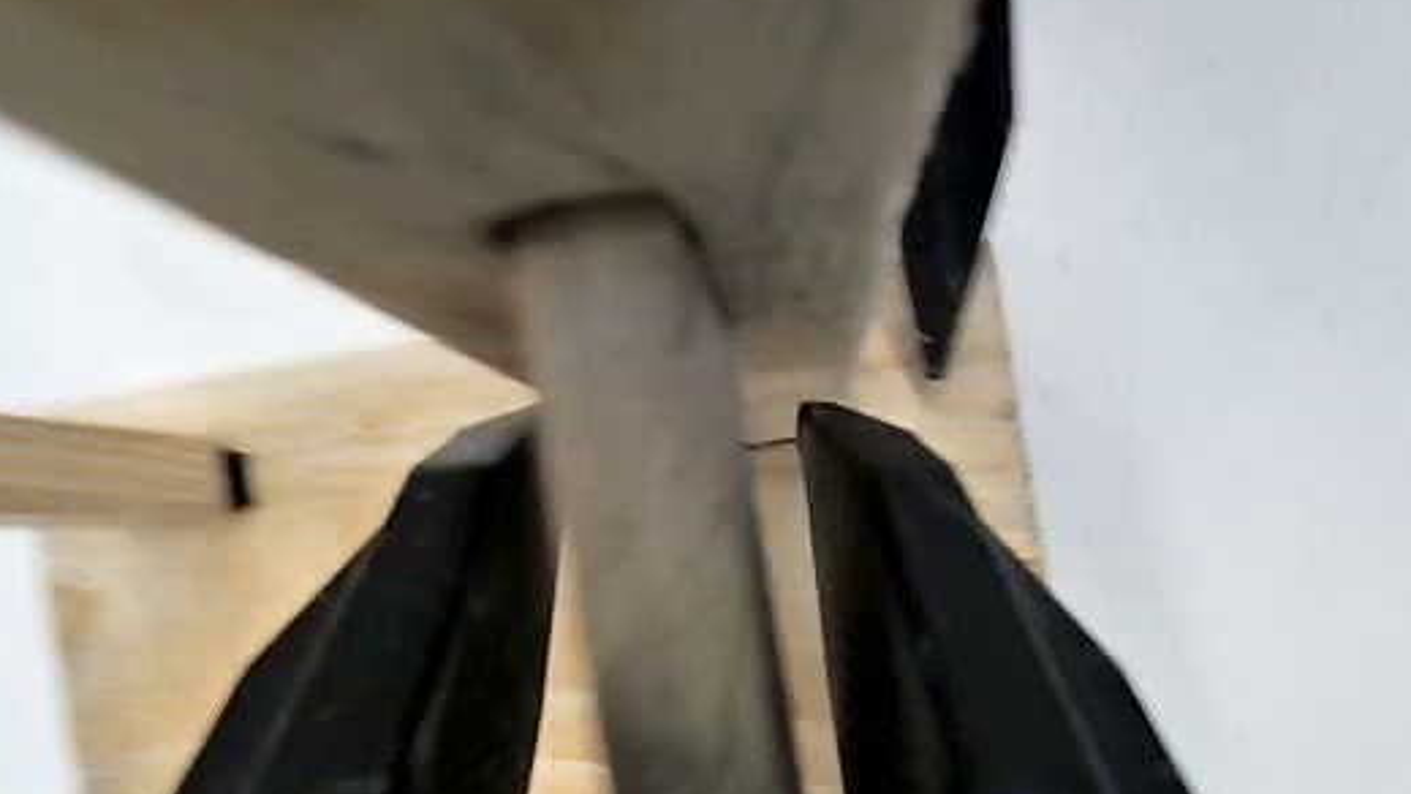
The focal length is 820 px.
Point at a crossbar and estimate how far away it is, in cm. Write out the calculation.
Location: (648, 667)
Edge pixels: (580, 592), (763, 553)
Span in the image = √((763 - 580)² + (592 - 553)²) = 187 px
True span ≈ 1.5 cm
Depth = focal length × true span / span in the image = 820 × 1.5 / 187 = 6.6 cm
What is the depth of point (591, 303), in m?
0.064
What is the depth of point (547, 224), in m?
0.064
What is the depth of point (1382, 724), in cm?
16.7
